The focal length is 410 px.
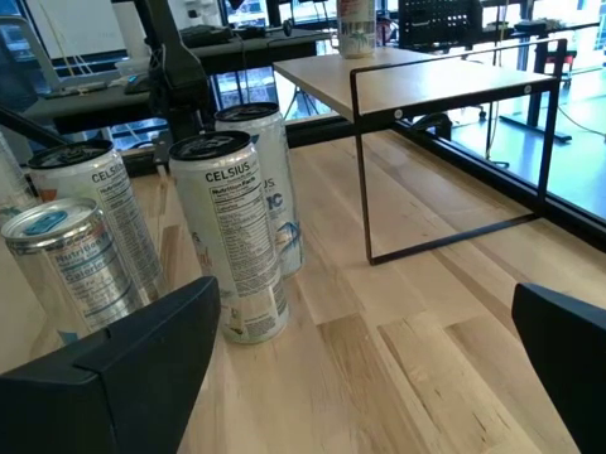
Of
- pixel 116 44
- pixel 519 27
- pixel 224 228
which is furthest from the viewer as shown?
pixel 116 44

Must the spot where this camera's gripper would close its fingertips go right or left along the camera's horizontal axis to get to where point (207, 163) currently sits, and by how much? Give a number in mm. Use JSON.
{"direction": "left", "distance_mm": 77}

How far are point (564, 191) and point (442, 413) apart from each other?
245.3 centimetres

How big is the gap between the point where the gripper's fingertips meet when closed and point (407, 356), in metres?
0.207

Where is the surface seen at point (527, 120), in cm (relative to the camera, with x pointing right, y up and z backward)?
(188.3, 89.7, -327.7)

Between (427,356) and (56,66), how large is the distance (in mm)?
2986

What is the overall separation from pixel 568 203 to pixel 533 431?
10.73 inches

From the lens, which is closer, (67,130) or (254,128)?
(254,128)

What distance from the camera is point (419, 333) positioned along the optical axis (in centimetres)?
30.8

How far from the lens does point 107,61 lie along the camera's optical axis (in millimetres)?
2692

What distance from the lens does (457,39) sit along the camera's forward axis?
7.502 feet

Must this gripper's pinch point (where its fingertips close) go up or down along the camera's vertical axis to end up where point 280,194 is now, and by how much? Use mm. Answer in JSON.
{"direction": "up", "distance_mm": 46}

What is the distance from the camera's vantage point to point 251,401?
0.917 feet

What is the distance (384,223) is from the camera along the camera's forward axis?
1.514 ft

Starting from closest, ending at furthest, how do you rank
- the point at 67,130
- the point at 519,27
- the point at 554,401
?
the point at 554,401, the point at 67,130, the point at 519,27

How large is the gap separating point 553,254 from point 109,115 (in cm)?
102.7

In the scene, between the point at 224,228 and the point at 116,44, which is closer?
the point at 224,228

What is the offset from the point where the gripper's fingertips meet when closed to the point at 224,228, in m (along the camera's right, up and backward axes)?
(-0.071, 0.017, -0.164)

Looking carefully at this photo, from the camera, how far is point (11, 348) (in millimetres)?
368

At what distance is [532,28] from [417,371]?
2.902 m

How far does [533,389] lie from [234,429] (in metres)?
0.194

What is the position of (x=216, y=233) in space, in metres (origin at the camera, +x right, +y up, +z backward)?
(-0.056, -0.005, -0.274)

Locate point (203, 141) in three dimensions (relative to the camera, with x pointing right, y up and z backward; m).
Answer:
(-0.065, 0.056, -0.276)

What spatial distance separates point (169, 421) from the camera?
0.261 ft

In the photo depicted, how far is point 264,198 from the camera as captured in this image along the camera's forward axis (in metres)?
0.286

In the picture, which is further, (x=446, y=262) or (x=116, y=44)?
(x=116, y=44)

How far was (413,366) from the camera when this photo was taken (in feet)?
0.928
